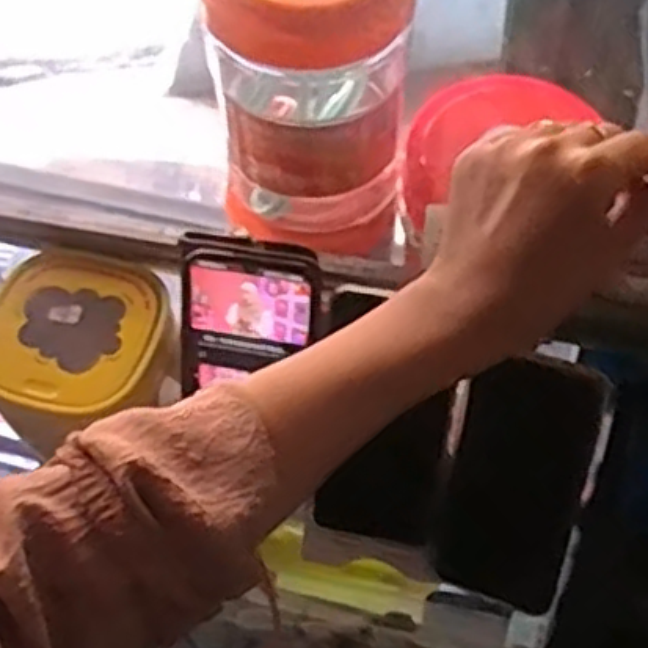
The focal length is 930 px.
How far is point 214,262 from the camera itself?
527mm

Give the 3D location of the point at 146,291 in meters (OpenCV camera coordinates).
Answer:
(-0.106, -0.019, 0.573)

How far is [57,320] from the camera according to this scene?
56.5 centimetres

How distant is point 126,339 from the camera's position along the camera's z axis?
556mm

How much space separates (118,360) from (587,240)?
11.25 inches

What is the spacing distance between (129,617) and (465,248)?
0.207 meters

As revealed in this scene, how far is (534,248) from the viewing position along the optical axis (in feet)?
1.272

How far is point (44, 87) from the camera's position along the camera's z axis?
229.5cm

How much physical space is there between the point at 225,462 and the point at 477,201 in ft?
0.514

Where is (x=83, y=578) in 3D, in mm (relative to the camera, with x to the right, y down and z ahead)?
(-90, 96, 352)

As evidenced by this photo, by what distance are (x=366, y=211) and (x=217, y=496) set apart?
0.258m

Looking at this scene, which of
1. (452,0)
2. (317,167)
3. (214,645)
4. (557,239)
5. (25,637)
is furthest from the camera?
(452,0)

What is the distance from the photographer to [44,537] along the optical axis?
0.355 metres

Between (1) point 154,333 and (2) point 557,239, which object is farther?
(1) point 154,333

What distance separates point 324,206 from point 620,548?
27.2 cm

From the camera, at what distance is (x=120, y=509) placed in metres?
0.363

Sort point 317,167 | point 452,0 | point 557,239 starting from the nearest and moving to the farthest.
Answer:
point 557,239
point 317,167
point 452,0

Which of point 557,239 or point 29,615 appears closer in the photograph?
point 29,615

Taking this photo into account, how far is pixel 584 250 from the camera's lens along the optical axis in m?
0.391

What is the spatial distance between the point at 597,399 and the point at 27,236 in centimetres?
36.4

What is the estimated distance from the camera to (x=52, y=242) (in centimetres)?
60.2

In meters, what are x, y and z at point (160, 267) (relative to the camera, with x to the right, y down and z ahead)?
(-0.101, -0.035, 0.594)
